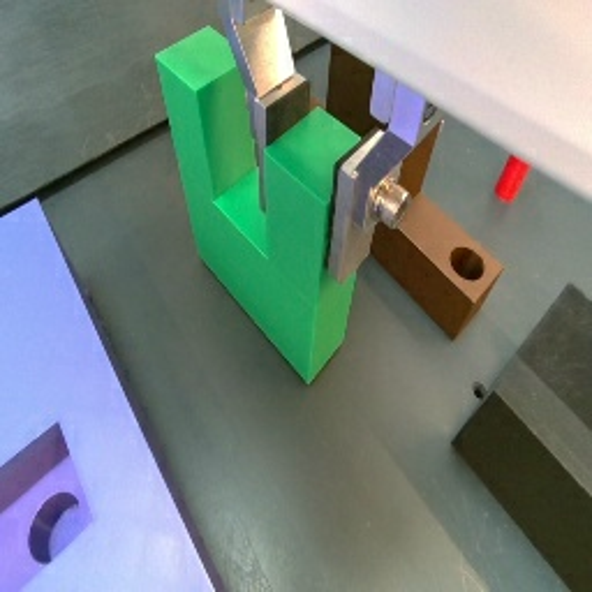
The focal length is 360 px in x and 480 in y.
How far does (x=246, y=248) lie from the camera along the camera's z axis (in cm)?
18.3

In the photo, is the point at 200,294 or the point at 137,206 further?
the point at 137,206

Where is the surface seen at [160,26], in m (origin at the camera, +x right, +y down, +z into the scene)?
(-0.103, -0.163, 0.287)

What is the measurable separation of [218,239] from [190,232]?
0.06 metres

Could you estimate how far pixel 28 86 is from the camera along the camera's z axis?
0.25 m

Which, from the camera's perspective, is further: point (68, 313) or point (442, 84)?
point (68, 313)

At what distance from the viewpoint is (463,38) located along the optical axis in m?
0.06

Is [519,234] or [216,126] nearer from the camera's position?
[216,126]

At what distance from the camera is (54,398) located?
0.454ft

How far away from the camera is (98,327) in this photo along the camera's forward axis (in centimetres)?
17.4

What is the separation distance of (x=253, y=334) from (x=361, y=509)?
9.3 centimetres

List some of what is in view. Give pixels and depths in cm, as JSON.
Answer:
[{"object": "worktop", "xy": [348, 463], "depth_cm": 18.2}, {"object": "brown block", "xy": [440, 269], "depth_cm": 20.1}]

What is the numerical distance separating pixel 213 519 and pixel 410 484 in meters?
0.10

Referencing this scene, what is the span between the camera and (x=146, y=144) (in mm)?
292

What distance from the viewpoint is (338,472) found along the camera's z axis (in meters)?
0.18

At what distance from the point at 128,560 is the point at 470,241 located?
0.20m

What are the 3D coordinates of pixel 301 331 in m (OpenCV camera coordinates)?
(0.006, 0.012, 0.177)

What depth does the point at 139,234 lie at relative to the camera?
0.25 metres
